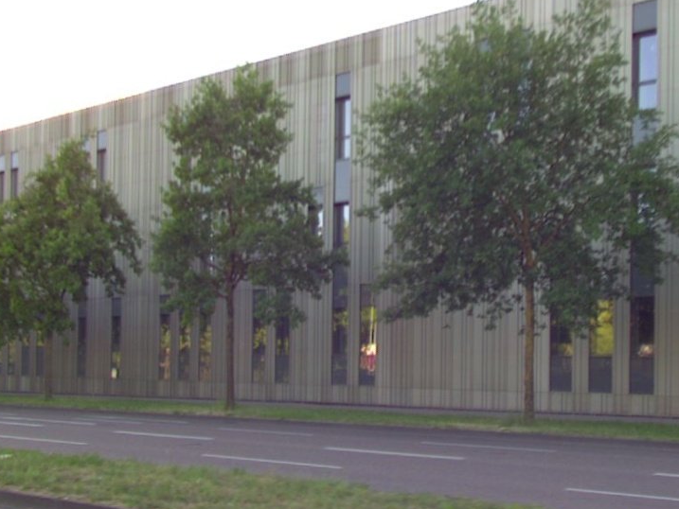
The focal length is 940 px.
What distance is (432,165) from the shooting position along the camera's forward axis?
22.9 meters

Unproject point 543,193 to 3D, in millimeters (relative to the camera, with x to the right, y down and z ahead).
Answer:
(5292, -1507, 24819)

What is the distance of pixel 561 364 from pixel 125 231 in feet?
58.7

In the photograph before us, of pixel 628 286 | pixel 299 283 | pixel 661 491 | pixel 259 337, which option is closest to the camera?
pixel 661 491

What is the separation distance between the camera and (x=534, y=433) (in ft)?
68.0

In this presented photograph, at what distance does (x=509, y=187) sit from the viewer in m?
21.2

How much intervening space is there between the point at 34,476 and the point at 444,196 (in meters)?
13.8

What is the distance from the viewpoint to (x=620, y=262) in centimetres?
2338

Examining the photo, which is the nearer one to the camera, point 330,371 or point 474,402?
point 474,402

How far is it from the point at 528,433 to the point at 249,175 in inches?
529

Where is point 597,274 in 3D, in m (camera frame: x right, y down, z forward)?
(5.93, 0.46, 21.82)

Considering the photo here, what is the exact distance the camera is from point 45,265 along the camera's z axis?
34.9 metres

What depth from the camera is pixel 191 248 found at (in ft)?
96.2

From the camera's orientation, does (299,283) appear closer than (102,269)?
Yes

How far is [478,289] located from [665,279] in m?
4.73

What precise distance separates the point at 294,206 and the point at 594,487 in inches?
815

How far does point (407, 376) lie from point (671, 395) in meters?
9.39

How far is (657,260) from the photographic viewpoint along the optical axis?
2266 centimetres

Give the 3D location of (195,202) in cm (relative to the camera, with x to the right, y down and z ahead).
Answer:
(-431, -148, 2854)

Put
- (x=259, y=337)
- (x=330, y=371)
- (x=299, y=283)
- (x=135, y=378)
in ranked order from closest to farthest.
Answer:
(x=299, y=283) → (x=330, y=371) → (x=259, y=337) → (x=135, y=378)

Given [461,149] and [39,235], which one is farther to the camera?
[39,235]

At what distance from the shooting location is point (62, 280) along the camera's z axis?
3350cm

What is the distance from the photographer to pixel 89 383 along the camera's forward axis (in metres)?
44.6
